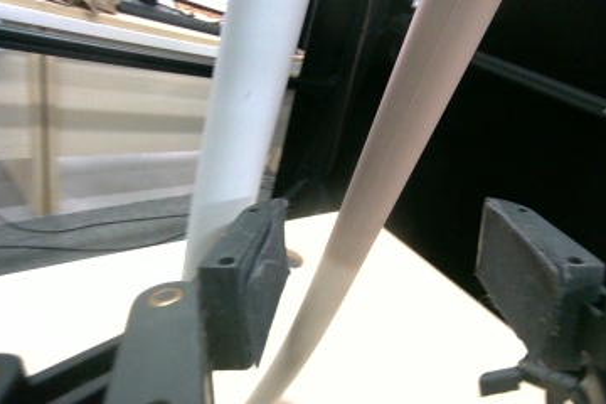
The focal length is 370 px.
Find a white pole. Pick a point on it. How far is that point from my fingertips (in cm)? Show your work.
Where the fingertips would meet: at (379, 226), depth ≈ 11.4 cm
White pole: at (263, 22), depth ≈ 8.5 cm
Ahead = object depth - fingertip depth = 8.5 - 11.4 = -2.9 cm
Right of the fingertips ≈ -2.9 cm
Down from the fingertips ≈ -4.9 cm
Distance = √(ahead² + right² + down²) = √((-2.9)² + (-2.9)² + (-4.9)²) = 6.4 cm
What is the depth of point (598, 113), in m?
1.018
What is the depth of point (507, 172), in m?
1.205
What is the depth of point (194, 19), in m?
1.472
